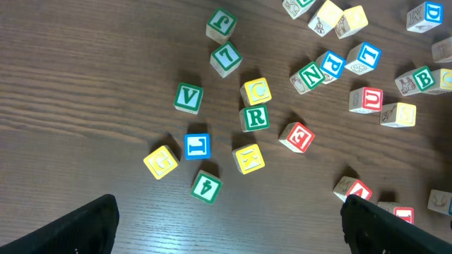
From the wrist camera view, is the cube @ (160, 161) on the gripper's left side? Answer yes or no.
yes
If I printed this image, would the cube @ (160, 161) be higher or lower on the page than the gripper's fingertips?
higher
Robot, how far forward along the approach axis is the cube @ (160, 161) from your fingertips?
~15.5 centimeters
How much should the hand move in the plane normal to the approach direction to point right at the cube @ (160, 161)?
7.9 centimeters to the left, 8.3 centimeters down
